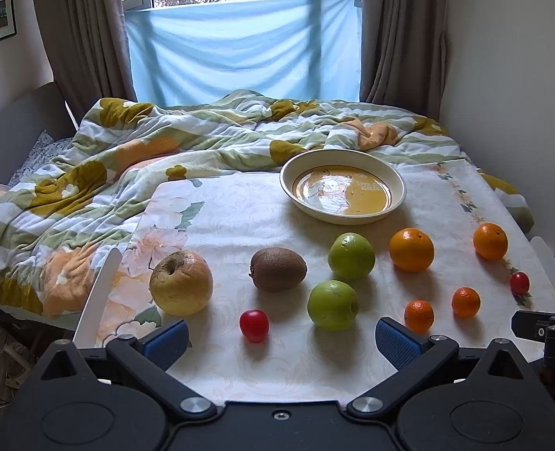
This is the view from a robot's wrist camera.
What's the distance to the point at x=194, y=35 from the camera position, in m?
Its depth is about 1.288 metres.

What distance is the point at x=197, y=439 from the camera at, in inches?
Looks like 1.8 inches.

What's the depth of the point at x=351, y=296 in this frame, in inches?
I'd estimate 10.5 inches.

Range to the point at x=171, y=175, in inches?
32.2 inches from the camera.

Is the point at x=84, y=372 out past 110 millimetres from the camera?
No.

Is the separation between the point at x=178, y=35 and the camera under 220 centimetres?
Yes.

